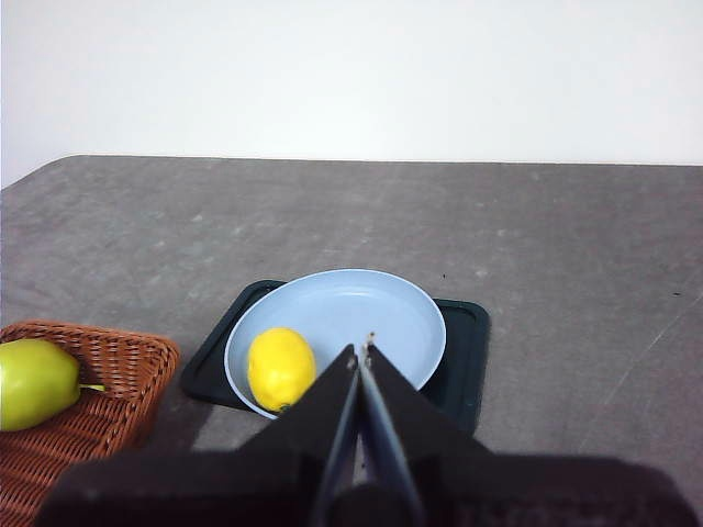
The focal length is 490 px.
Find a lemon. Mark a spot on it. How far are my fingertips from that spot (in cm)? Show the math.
Where the fingertips would meet: at (364, 380), depth ≈ 12.3 cm
Lemon: at (281, 359), depth ≈ 39.1 cm
Ahead = object depth - fingertip depth = 39.1 - 12.3 = 26.8 cm
Right of the fingertips ≈ -6.3 cm
Down from the fingertips ≈ 4.8 cm
Straight-line distance = √(ahead² + right² + down²) = √(26.8² + (-6.3)² + 4.8²) = 27.9 cm
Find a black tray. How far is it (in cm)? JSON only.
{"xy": [455, 384], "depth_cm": 42.2}
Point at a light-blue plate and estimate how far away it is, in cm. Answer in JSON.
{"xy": [337, 306], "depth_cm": 50.8}
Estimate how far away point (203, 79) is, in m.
0.821
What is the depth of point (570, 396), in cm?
40.7
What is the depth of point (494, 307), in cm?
50.3
